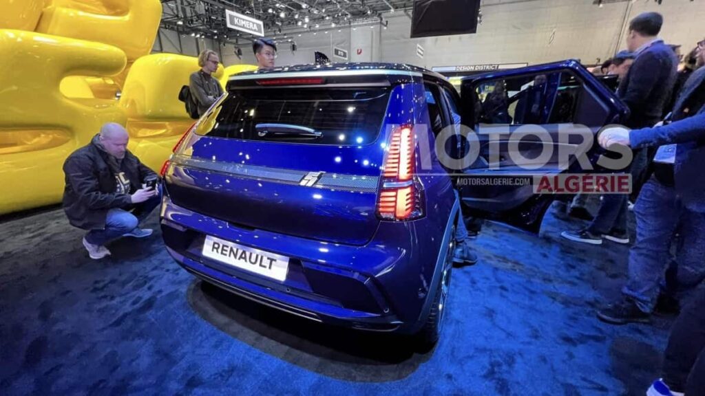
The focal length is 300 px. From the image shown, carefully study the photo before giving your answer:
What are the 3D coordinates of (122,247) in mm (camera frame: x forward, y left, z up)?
(2578, 2011, -436)

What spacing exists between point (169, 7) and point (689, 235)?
68.5 feet

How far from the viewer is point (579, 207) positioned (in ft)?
12.5

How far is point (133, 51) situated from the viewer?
4.76 m

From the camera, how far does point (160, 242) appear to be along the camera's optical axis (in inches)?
107

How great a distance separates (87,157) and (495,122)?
3831 mm

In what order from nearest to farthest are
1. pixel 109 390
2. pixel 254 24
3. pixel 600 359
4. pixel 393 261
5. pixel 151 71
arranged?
pixel 393 261, pixel 109 390, pixel 600 359, pixel 151 71, pixel 254 24

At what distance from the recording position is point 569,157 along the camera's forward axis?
228cm

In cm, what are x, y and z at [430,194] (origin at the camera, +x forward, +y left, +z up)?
(129, -34, 1)

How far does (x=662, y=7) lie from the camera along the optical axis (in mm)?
10219

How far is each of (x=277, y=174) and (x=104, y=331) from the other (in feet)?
4.74

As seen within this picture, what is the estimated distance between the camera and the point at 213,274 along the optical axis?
1419mm

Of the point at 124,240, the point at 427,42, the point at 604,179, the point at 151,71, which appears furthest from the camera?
the point at 427,42

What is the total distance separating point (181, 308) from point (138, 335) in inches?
9.9

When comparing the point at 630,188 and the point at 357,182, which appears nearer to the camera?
the point at 357,182

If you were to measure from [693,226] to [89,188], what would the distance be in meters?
3.91

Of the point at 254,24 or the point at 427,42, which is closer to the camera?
the point at 254,24

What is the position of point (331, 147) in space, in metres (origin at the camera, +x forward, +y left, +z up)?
(1.23, 0.09, 0.21)

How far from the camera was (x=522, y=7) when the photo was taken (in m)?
12.1

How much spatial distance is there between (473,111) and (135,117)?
4334 mm

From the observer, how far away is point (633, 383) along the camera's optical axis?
1.45 meters

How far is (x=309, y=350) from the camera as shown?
1568 mm
